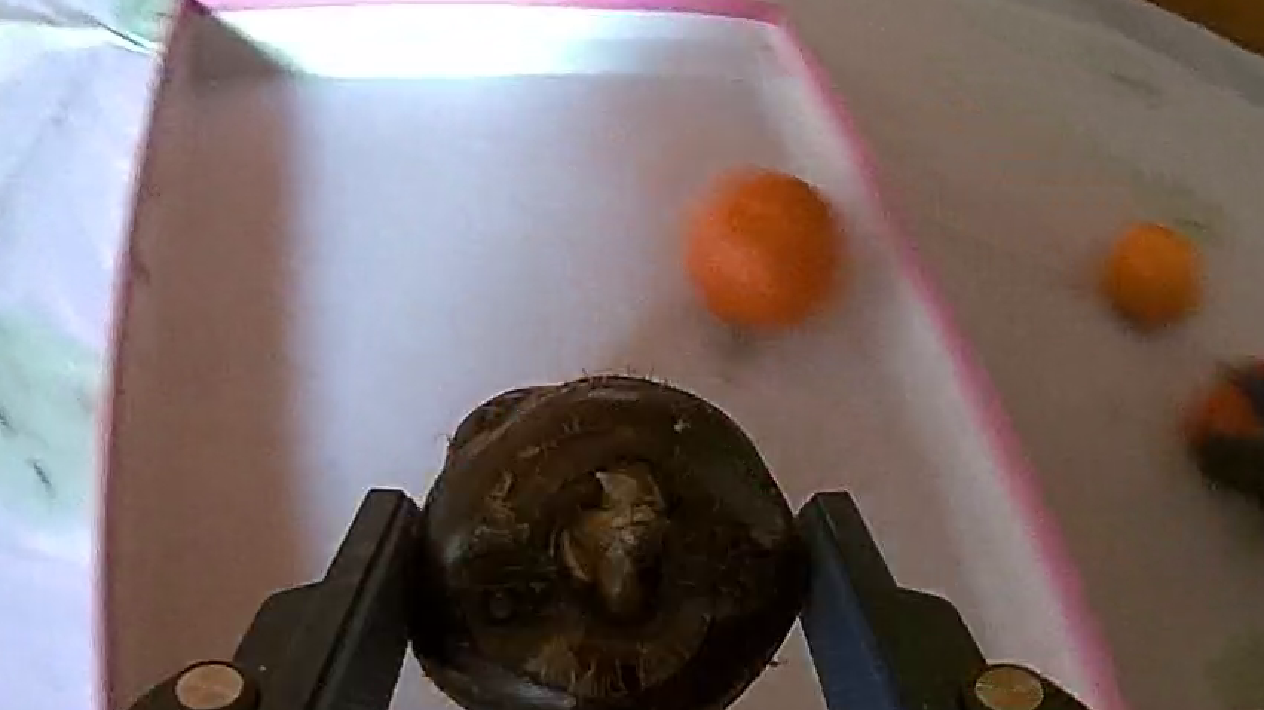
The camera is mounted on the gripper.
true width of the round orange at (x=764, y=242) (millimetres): 37
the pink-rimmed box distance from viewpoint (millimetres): 232
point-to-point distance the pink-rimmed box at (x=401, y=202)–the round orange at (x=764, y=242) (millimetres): 93
